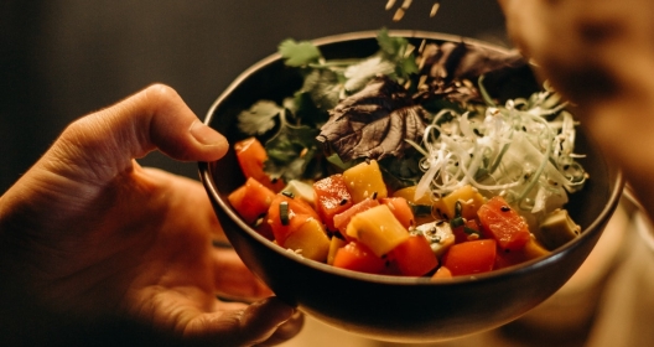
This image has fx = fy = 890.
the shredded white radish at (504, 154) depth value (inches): 16.3
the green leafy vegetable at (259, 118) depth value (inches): 17.2
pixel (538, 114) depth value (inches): 16.9
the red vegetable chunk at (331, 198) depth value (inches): 15.3
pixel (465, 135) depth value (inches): 16.3
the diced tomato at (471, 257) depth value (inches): 14.4
